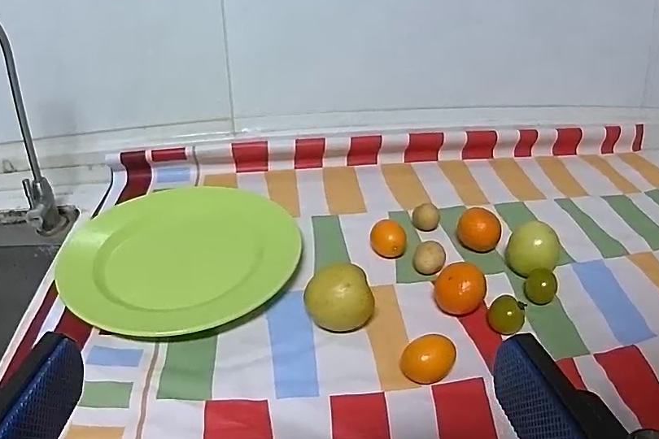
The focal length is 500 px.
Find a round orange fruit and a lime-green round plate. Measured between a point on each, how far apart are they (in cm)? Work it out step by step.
Round orange fruit: pixel (386, 234), depth ≈ 43.1 cm
Lime-green round plate: pixel (187, 260), depth ≈ 44.2 cm
Difference across the image ≈ 17.8 cm
Depth difference = 44.2 - 43.1 = 1.1 cm
Distance = sqrt(difference across the image^2 + depth difference^2) = sqrt(17.8^2 + 1.1^2) = 17.8 cm
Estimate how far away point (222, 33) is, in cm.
54.3
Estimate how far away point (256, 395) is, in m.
0.31
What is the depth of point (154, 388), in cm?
31.5
